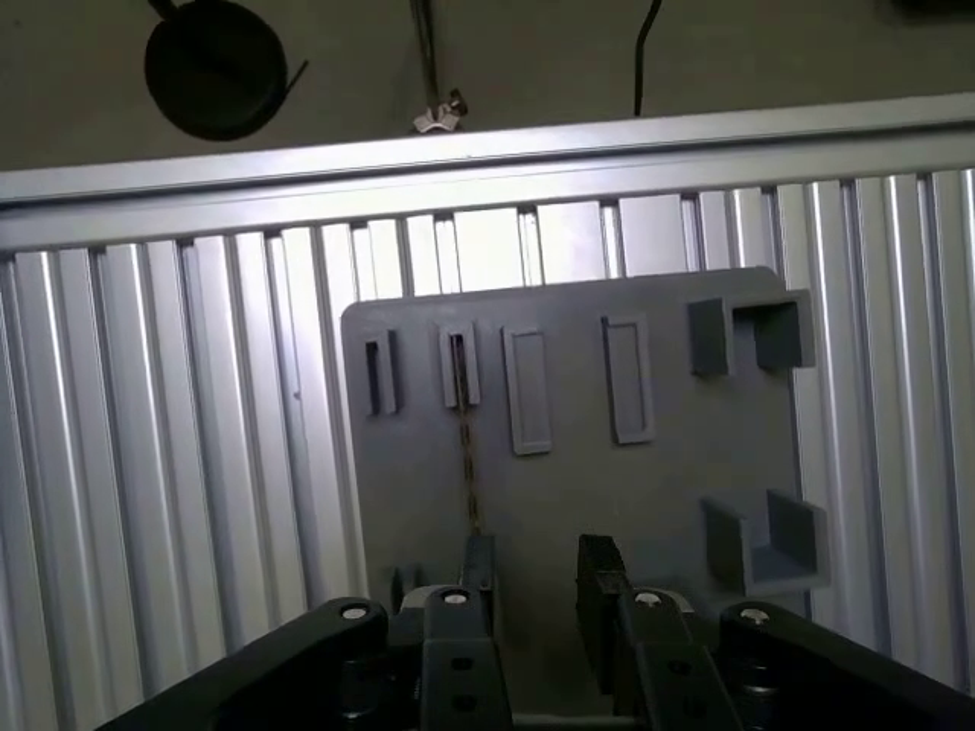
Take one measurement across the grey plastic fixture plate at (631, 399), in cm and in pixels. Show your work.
Actual span ≈ 20.7 cm
Edge pixels: (362, 518), (797, 478)
Span in pixels = √((797 - 362)² + (518 - 478)²) = 437 px
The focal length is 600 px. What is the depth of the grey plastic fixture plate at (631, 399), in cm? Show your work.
Distance = focal length × actual span / span in pixels = 600 × 20.7 / 437 = 28.4 cm
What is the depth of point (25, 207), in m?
0.27
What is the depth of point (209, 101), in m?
1.02
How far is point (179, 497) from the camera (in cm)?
27.6
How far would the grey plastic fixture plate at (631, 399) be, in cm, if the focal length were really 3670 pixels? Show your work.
Distance = focal length × actual span / span in pixels = 3670 × 20.7 / 437 = 173.8 cm
